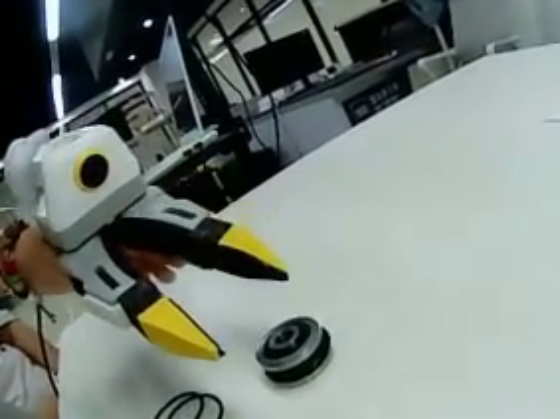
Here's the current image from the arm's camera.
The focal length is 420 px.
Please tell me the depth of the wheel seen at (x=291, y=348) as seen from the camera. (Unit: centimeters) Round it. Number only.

23

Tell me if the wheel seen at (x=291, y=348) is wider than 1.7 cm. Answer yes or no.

Yes

